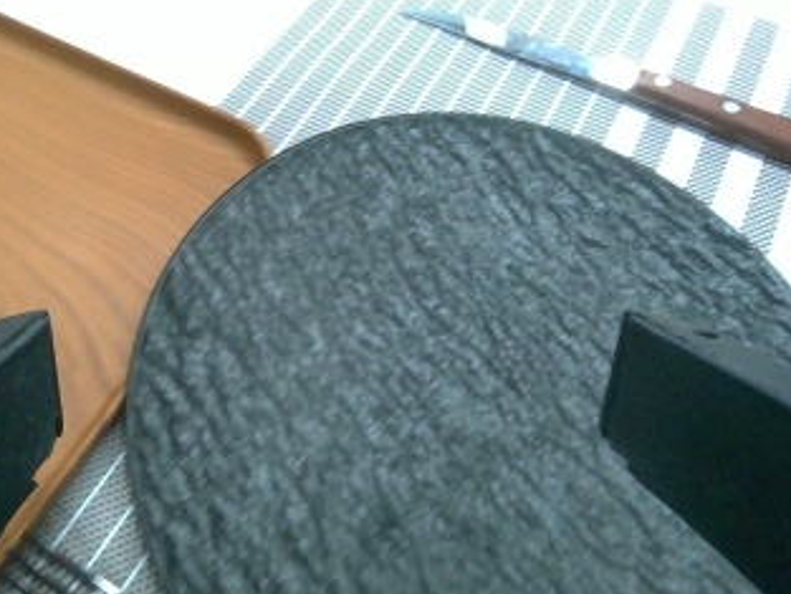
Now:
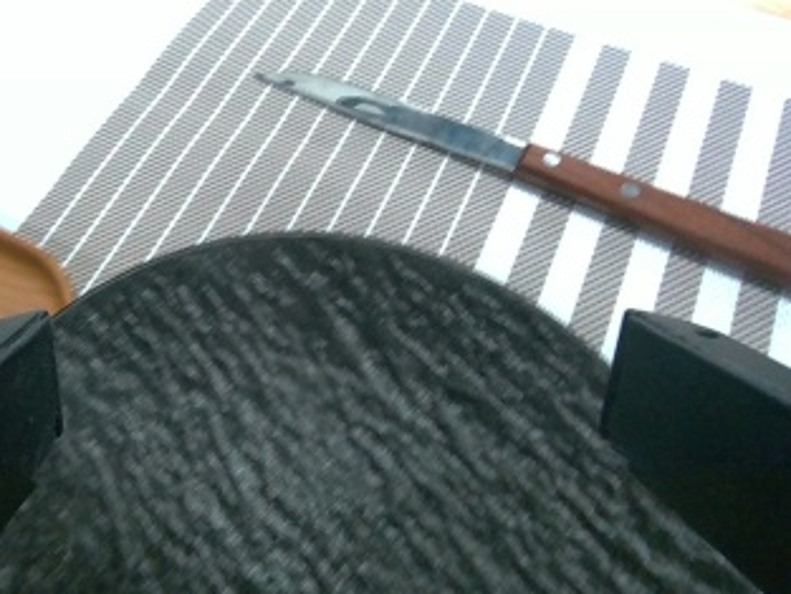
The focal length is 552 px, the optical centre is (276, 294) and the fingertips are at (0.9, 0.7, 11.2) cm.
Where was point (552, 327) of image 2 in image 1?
[672, 190]
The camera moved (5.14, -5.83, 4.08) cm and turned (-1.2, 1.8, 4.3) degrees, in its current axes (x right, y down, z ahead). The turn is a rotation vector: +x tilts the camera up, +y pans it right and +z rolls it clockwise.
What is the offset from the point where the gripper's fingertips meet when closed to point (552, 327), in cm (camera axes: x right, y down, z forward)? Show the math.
Same point in image 1: (672, 190)
Lens distortion: small
Corrected for the turn = (672, 190) rotated by (1.2, -1.8, -4.3) degrees = (639, 152)
Shift in y = 152 - 327 = -175 px
Pixels from centre = 152 - 294 = -142 px
Depth = (focal length * move down - pixels from centre * move ahead) / shift = (552 * (-5.83) - (-142) * 4.08) / (-175) = (-3218.16 - (-579.36)) / (-175) = -2638.8 / (-175) = 15.1 cm
Right of the camera = (x - centre x) * depth / focal length = (552 - 276) * 15.1 / 552 = 7.5 cm
Down from the camera = (y - centre y) * depth / focal length = (327 - 294) * 15.1 / 552 = 0.9 cm
From the fingertips = (right, down, depth) - fingertips = (7.5, 0.9, 15.1) - (0.9, 0.7, 11.2) = (6.6, 0.2, 3.9) cm
If I closed now, would that point be between the fingertips? no
